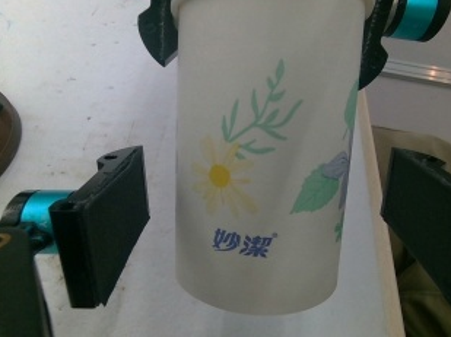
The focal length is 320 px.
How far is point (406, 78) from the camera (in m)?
1.100
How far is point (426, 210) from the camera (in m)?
0.080
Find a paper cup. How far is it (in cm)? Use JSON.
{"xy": [266, 143], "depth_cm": 7.4}
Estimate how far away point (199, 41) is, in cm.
7.7
